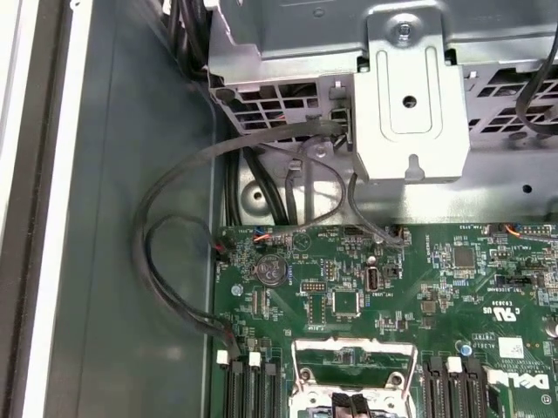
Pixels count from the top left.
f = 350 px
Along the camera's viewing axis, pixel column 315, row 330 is 22.3cm out.
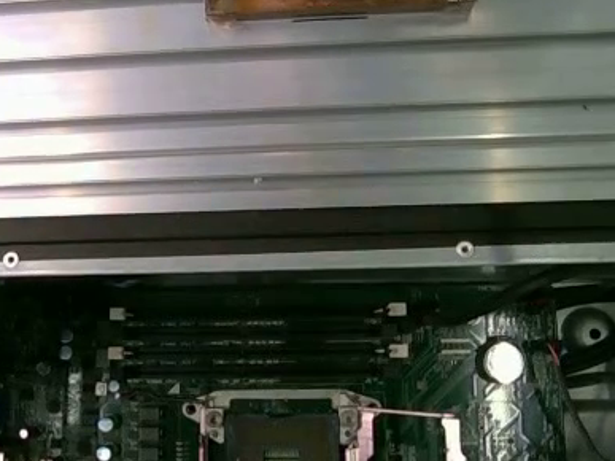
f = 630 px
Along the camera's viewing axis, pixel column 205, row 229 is 18.8cm out.
